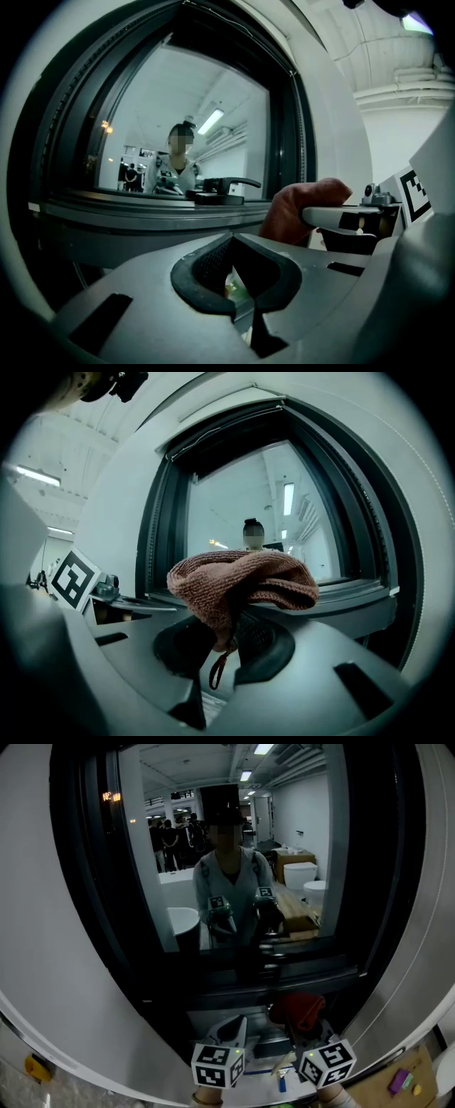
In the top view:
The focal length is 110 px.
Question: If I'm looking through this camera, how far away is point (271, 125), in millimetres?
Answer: Approximately 531 mm.

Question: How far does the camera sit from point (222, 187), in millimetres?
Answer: Approximately 236 mm.

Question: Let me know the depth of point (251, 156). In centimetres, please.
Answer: It's 72.0 cm away.

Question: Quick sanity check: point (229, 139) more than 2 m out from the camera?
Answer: Yes

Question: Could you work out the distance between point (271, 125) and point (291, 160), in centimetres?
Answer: Just about 24.4 cm.

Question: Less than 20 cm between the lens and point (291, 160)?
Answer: No

